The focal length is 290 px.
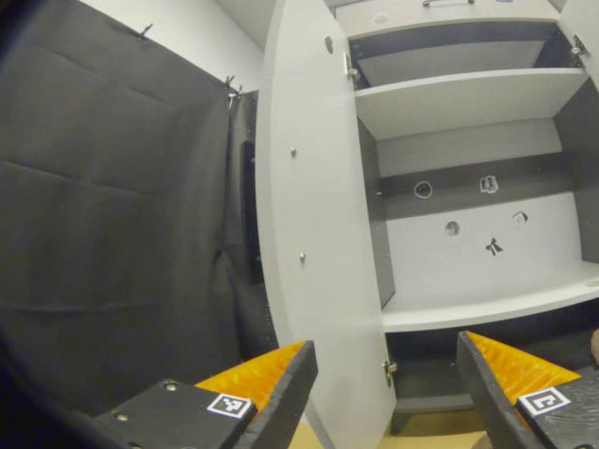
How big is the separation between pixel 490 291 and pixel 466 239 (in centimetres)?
16.1

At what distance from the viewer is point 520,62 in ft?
1.473

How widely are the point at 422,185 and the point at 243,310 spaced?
805 mm

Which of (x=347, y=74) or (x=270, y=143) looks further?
(x=347, y=74)

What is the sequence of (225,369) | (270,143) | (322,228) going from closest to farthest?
(270,143) → (322,228) → (225,369)

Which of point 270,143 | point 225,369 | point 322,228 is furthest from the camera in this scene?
point 225,369

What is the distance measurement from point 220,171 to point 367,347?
1008mm

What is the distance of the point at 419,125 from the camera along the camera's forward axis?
610 mm

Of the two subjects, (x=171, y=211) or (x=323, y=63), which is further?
(x=171, y=211)

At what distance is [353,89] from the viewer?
0.496 meters

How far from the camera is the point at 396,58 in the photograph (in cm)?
55.5

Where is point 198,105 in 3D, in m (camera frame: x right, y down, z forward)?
(-0.575, -0.674, 1.306)

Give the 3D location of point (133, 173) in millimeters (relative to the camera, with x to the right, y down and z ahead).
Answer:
(-674, -200, 966)

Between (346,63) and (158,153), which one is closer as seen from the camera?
(346,63)

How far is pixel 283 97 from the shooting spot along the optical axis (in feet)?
0.795

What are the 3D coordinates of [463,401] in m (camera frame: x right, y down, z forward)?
(0.253, 0.373, 0.345)

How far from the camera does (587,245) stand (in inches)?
15.50

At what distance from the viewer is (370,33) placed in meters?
0.477

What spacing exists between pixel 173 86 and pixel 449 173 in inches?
52.03

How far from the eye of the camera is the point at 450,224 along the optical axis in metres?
0.614

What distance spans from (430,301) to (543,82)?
1.983ft

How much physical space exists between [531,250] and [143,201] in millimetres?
1276

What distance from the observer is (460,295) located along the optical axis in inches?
22.40
